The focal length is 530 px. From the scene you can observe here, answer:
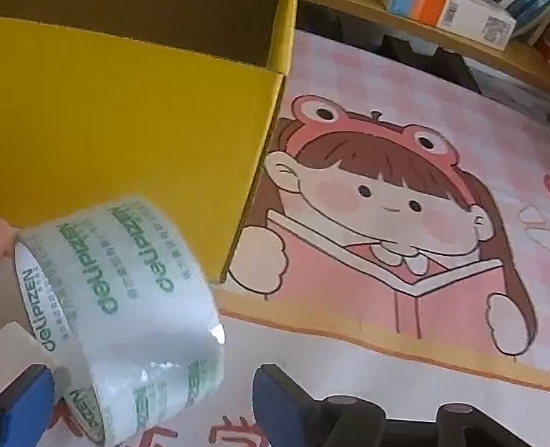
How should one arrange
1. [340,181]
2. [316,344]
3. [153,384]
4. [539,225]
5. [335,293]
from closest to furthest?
[153,384] → [316,344] → [335,293] → [340,181] → [539,225]

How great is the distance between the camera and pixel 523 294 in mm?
320

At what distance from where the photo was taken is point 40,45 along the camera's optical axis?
0.563 ft

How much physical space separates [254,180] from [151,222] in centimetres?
5.9

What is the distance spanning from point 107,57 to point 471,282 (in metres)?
0.25

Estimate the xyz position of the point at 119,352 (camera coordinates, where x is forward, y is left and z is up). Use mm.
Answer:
(140, 43, -36)

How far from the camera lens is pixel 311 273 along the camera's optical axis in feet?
0.92

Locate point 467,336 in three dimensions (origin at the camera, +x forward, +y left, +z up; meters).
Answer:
(0.281, -0.111, -0.061)

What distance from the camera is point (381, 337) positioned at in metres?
0.26

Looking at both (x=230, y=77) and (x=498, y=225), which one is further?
(x=498, y=225)

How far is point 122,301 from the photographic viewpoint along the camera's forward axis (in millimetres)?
144

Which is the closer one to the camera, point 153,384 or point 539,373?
point 153,384

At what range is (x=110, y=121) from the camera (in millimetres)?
194

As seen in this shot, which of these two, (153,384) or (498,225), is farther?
(498,225)

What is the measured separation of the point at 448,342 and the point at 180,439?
0.506 feet

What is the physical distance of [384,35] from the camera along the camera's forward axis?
55.8 centimetres

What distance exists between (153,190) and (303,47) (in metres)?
0.30

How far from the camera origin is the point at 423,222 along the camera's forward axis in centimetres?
33.8

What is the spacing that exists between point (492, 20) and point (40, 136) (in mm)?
485

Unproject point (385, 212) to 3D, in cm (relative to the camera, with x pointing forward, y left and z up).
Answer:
(33.3, -7.1, 0.7)

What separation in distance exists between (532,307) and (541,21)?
0.41 meters

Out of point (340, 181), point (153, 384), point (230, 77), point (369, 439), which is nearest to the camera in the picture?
point (369, 439)

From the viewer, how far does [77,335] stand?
0.444ft
